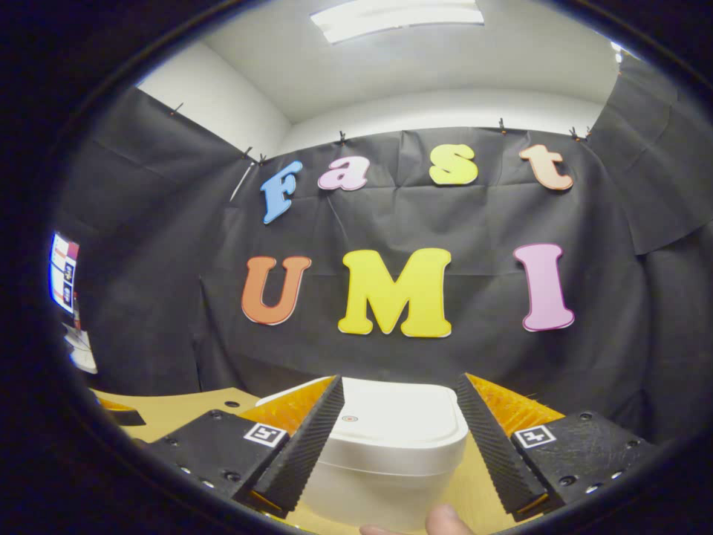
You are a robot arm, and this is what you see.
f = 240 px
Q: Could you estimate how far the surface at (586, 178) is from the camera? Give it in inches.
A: 19.7 inches.
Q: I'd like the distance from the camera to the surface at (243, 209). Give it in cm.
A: 111.2 centimetres.
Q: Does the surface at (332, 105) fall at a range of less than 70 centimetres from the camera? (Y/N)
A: N.
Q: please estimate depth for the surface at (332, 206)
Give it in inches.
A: 36.3 inches.
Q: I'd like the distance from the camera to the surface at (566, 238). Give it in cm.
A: 52.2 centimetres.
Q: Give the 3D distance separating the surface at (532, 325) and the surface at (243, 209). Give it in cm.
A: 135.0 centimetres.
